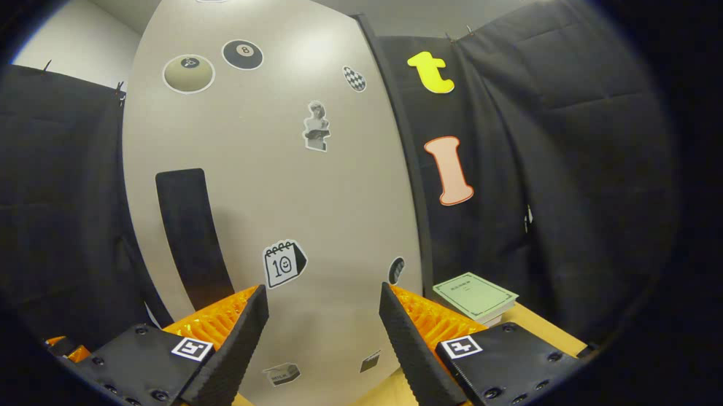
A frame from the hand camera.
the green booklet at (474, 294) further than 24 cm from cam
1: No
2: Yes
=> 2
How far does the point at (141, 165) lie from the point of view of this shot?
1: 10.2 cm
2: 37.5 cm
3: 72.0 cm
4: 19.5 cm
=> 1
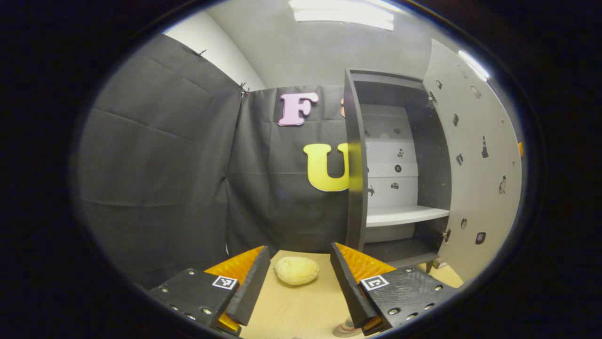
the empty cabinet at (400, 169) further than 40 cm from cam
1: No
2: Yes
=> 2
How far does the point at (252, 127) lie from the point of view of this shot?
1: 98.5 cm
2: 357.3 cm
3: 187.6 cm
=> 1
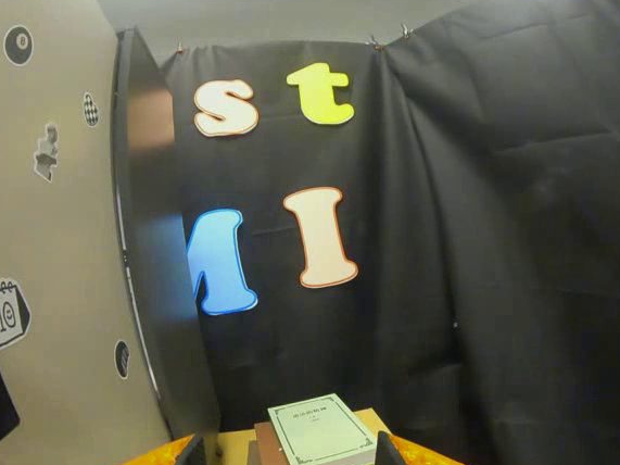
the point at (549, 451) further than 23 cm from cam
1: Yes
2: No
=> 1
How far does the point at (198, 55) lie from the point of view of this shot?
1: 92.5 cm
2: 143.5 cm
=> 1
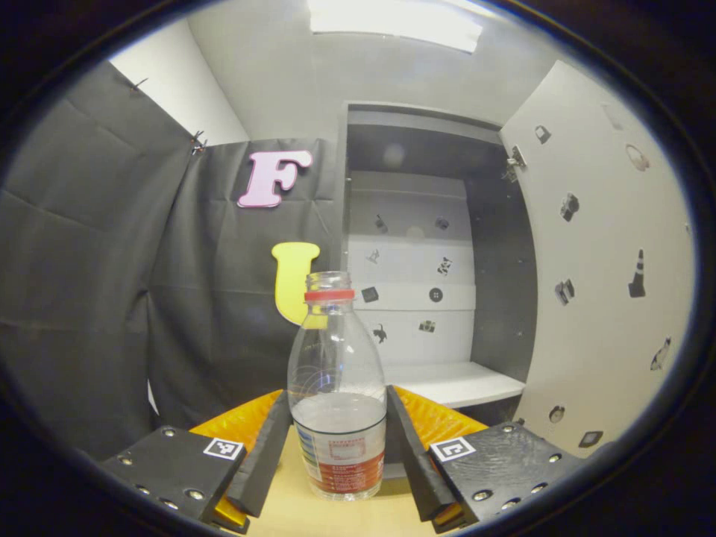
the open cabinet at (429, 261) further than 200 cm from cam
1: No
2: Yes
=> 1
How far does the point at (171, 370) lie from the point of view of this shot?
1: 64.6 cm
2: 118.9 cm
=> 1
